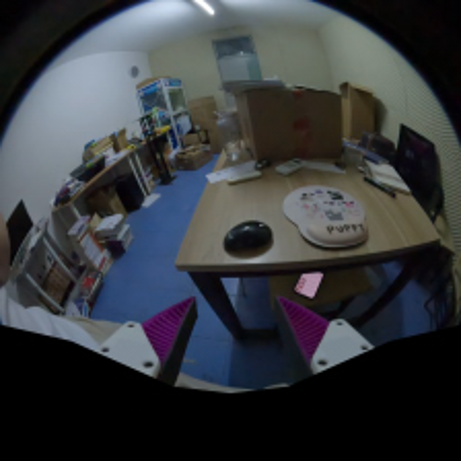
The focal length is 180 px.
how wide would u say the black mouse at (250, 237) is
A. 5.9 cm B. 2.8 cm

A

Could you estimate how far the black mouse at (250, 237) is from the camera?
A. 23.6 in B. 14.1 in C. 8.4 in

B

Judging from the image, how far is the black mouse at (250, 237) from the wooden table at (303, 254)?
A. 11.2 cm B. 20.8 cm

A

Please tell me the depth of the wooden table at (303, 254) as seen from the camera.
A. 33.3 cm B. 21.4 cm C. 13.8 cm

A

